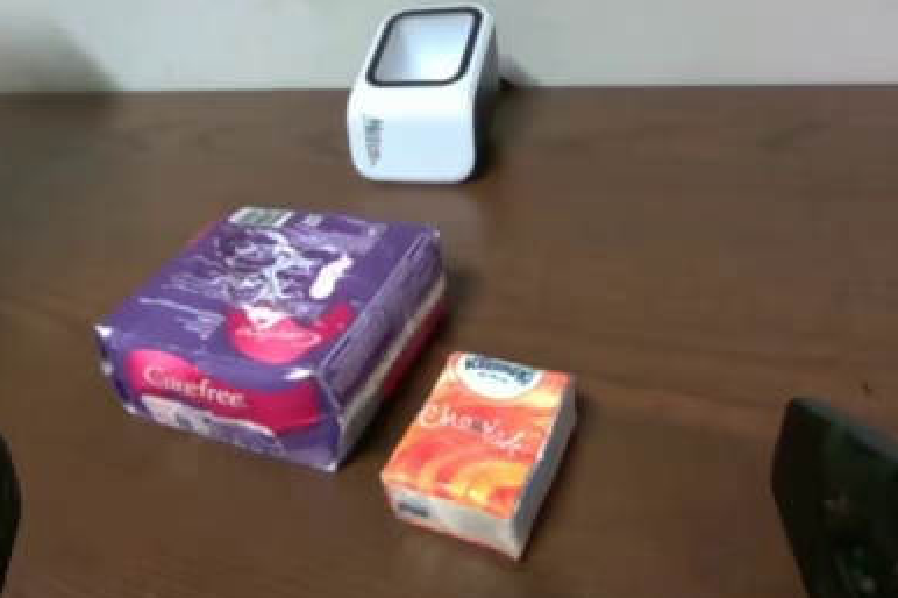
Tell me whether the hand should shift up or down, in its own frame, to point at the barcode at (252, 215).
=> For pointing at the barcode at (252, 215), the required vertical shift in gripper coordinates is down.
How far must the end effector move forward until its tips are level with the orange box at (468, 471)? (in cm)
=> Looks like 13.5 cm.
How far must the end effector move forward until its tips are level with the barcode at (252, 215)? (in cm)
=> Looks like 28.8 cm.
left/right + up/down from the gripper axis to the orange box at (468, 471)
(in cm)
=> You'd move 3.2 cm to the right and 12.7 cm down.
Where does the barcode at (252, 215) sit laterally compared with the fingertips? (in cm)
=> 6.8 cm to the left, more or less.
